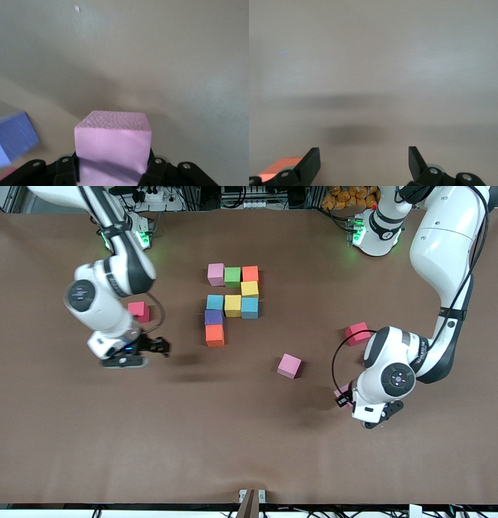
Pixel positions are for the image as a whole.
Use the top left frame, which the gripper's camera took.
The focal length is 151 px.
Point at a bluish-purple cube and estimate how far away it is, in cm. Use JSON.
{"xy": [15, 136], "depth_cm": 22.6}
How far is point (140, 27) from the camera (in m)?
0.209
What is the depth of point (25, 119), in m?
0.250
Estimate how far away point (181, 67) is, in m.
0.218
